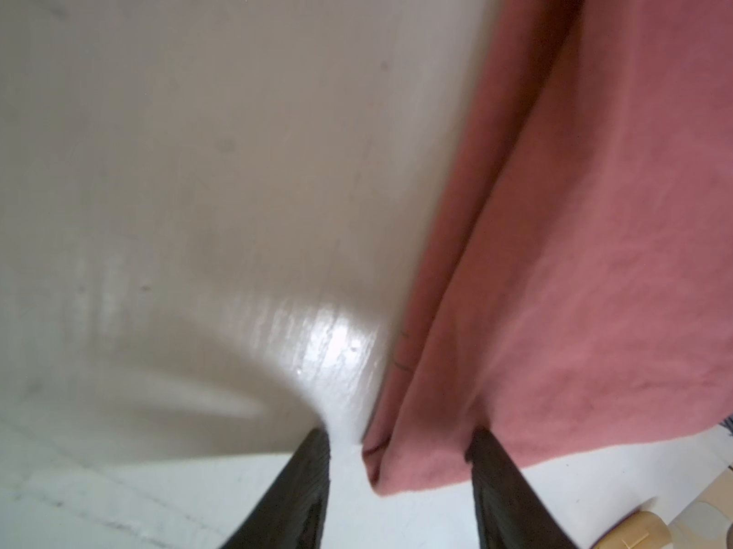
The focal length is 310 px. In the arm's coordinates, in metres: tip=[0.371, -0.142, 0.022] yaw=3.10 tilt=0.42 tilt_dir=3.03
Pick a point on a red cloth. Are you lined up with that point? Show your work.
Red cloth: pixel (629, 282)
Going straight down, the gripper lands at: (394, 441)
Error right in the image ≈ 0.061 m
Error up in the image ≈ 0.049 m
Image right, in the arm's axes = (cos(yaw), sin(yaw)) = (cos(3.10), sin(3.10)) = (-0.999, 0.042)
Image up, in the arm's axes = (-sin(yaw), cos(yaw)) = (-0.042, -0.999)
Move = error right × image right + error up × image up = 0.061 × (-0.999, 0.042) + 0.049 × (-0.042, -0.999) = (-0.063, -0.046) m
New position = tip + move = (0.371, -0.142) + (-0.063, -0.046) = (0.308, -0.188) m
Length of the move = √((-0.063)² + (-0.046)²) = 0.078 m
Lined up (within 0.02 m)? 0.078 ≥ 0.02, so no
